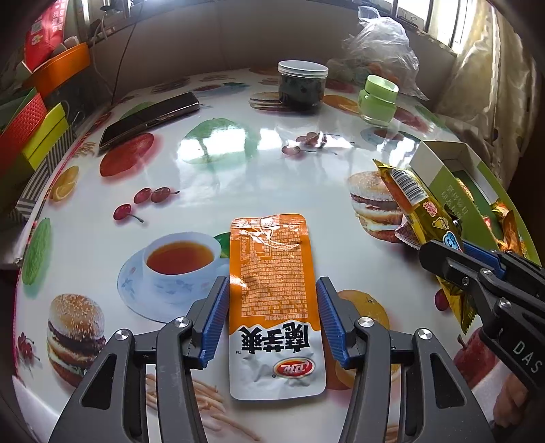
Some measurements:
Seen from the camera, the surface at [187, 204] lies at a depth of 0.162 m.
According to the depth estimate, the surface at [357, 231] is 0.150 m from the camera.
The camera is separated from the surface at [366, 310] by 0.119 m.
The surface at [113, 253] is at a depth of 0.135 m.
